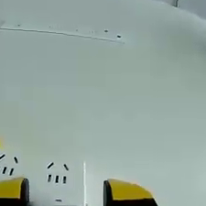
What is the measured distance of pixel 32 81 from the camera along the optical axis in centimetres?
26.2

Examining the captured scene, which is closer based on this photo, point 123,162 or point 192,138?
point 123,162

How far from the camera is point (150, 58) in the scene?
15.56 inches

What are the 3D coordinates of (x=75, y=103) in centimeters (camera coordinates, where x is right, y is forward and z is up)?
(-3.6, 25.2, -0.1)

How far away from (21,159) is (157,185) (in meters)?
0.149

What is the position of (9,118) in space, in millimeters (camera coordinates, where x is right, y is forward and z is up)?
(-109, 208, -19)

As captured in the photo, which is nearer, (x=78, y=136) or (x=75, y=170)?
(x=75, y=170)

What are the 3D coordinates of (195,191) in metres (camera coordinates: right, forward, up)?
(0.120, 0.203, -0.109)

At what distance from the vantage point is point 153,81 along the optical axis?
0.336m

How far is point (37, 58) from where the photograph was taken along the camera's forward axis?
302 mm

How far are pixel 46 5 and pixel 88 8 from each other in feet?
0.416

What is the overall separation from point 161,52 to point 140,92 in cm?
18.2

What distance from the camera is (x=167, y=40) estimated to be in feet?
1.631

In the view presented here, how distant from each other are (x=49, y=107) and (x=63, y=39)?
0.183m

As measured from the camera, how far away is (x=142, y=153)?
0.225 metres

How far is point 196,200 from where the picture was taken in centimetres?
19.5

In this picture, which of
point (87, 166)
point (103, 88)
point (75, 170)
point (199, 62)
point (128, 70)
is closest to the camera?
point (75, 170)

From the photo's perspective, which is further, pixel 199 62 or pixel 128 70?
pixel 199 62

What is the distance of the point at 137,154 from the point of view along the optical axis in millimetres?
222

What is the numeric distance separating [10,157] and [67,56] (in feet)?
0.711

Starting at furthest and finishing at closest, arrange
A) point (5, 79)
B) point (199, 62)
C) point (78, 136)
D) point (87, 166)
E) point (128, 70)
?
point (199, 62) → point (128, 70) → point (5, 79) → point (78, 136) → point (87, 166)

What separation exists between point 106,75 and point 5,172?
0.725 feet

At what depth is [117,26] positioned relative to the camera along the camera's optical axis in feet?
1.561
